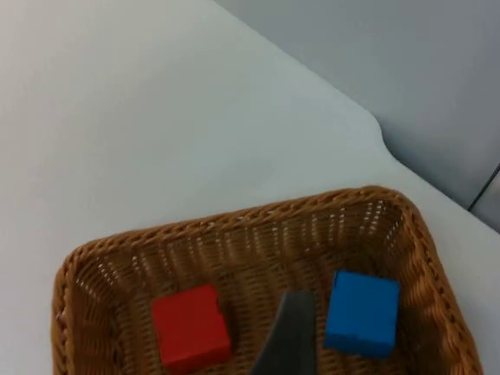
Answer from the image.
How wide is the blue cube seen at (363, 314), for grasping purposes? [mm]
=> 50 millimetres
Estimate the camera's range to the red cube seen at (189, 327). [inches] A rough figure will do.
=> 15 inches
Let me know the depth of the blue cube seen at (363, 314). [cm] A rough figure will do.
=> 39 centimetres
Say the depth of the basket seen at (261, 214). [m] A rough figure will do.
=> 0.43 metres
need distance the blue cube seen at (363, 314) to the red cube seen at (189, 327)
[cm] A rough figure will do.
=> 13 centimetres
